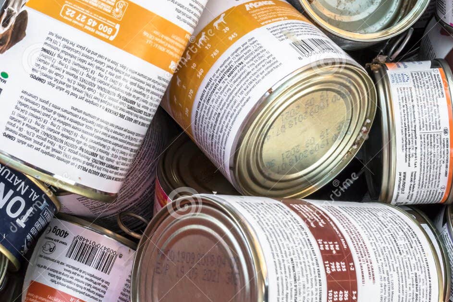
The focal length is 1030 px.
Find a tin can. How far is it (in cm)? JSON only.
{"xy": [283, 290], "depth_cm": 37.3}
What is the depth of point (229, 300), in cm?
37.9
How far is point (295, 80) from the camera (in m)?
0.416
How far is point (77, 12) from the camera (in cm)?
39.9
